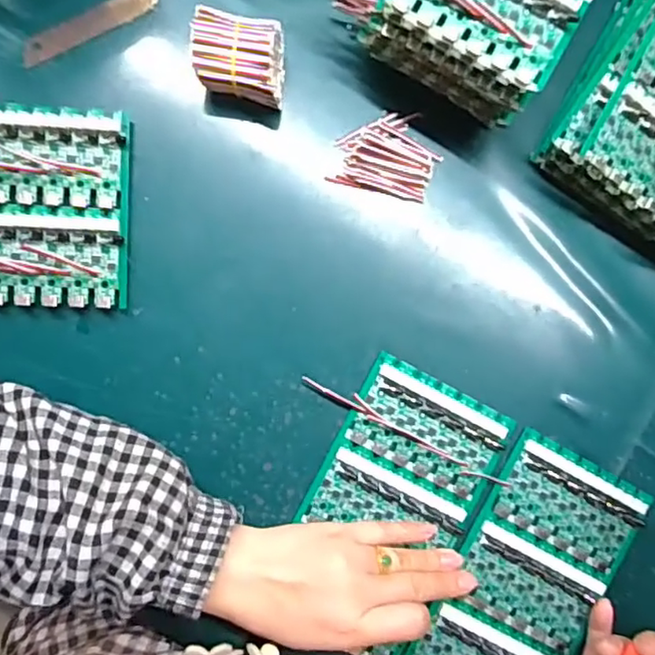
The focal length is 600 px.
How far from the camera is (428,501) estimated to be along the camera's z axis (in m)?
0.39

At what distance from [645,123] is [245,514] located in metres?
0.36

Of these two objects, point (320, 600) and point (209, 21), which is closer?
point (320, 600)

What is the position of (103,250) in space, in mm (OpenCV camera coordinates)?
(-141, -47, 392)

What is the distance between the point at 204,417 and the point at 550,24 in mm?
315

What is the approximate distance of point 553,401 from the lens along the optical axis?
40.9 cm

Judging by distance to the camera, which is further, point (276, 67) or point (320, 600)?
point (276, 67)

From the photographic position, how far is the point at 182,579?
328 mm

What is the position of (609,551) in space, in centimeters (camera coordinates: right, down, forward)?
(19.6, 15.6, 39.0)

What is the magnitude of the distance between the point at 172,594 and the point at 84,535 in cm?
6.0

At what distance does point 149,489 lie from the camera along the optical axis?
32.9 centimetres

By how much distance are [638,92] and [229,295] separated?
0.29 meters

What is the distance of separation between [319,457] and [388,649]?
0.14 m

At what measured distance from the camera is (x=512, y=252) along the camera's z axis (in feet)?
1.38

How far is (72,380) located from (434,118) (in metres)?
0.30

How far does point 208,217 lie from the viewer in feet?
1.33

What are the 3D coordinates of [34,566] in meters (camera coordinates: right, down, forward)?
(-0.153, 0.126, 0.310)

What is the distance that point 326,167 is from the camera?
414 mm

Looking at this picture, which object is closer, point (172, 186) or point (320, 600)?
point (320, 600)

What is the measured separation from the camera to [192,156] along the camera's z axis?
1.351 feet

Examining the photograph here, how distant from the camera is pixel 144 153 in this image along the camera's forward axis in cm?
40.9
